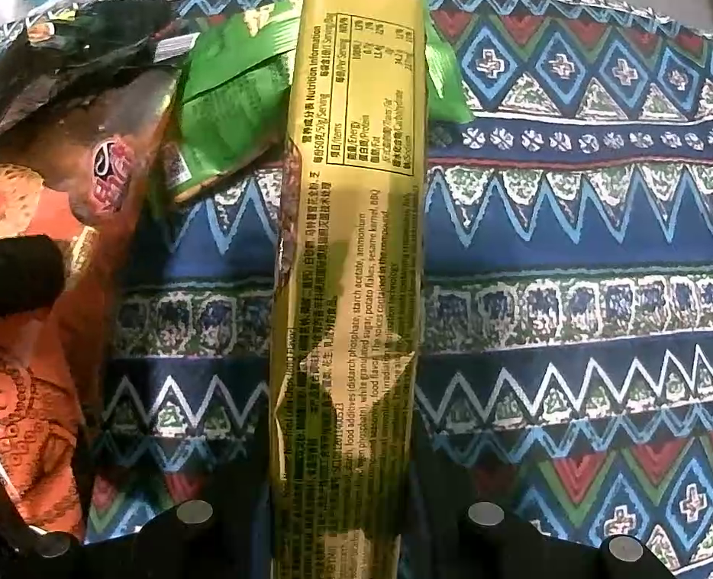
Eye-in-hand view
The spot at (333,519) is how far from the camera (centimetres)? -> Depth: 8.8 centimetres.
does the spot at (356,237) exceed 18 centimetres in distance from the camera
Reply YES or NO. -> NO
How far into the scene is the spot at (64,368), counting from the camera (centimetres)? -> Maybe 10.6 centimetres.
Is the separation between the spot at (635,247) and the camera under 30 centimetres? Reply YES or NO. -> YES
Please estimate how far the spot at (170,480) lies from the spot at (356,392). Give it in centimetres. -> It comes to 10.3 centimetres.
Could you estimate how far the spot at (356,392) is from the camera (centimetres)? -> About 9.1 centimetres.
